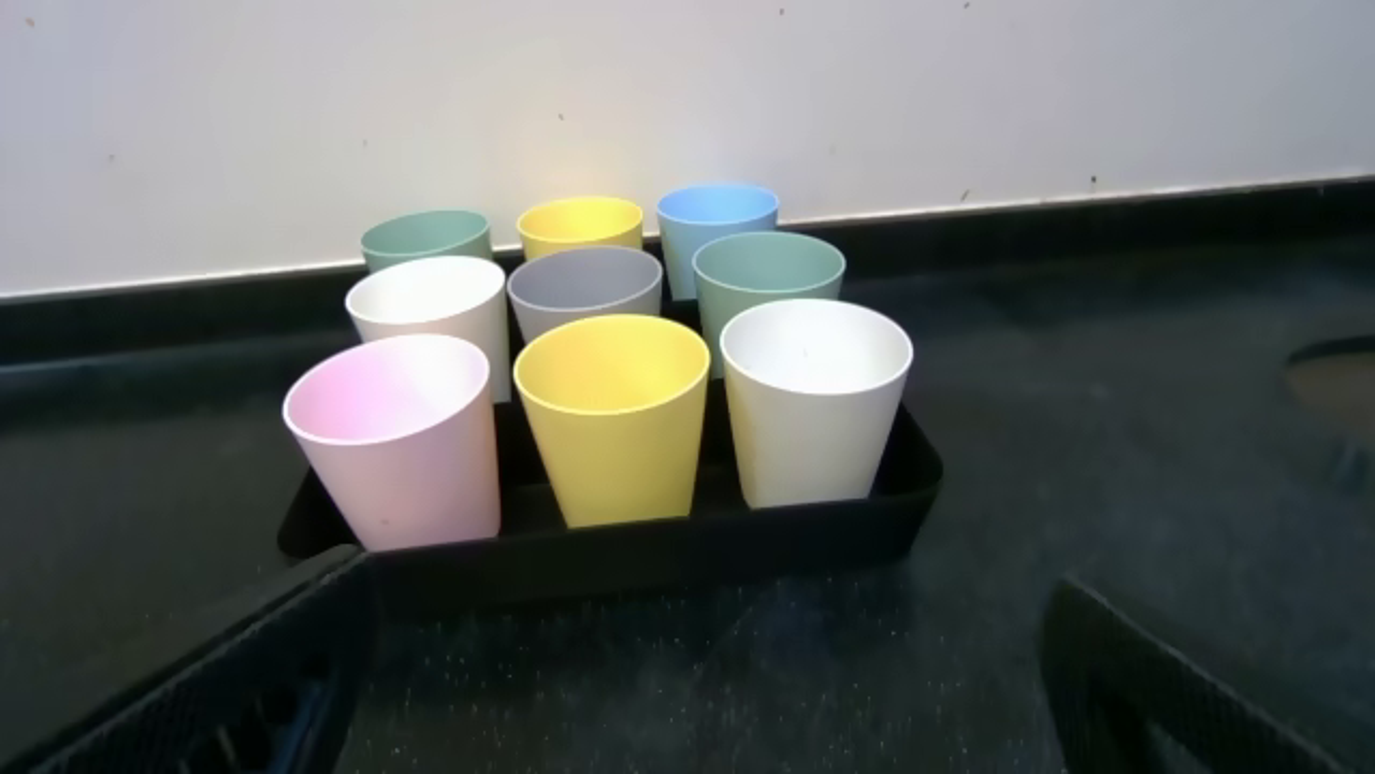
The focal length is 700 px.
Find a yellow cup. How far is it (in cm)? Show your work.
Location: (613, 368)
Endpoints: (605, 317), (628, 520)
Span in pixels = sqrt((628 - 605)^2 + (520 - 317)^2) = 204 px
Actual span ≈ 8.5 cm
Distance = focal length * actual span / span in pixels = 700 * 8.5 / 204 = 29.2 cm
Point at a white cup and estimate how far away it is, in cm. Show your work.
Location: (819, 353)
Endpoints: (812, 300), (831, 499)
Span in pixels = sqrt((831 - 812)^2 + (499 - 300)^2) = 200 px
Actual span ≈ 8.5 cm
Distance = focal length * actual span / span in pixels = 700 * 8.5 / 200 = 29.8 cm
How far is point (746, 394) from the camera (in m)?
0.260
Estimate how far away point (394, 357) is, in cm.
29.1
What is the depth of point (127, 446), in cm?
39.0
